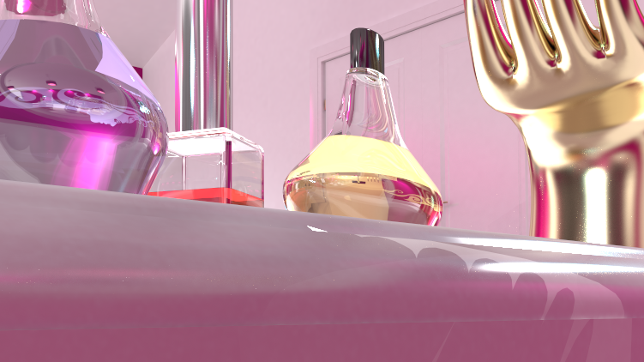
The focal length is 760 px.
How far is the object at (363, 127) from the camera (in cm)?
27.1
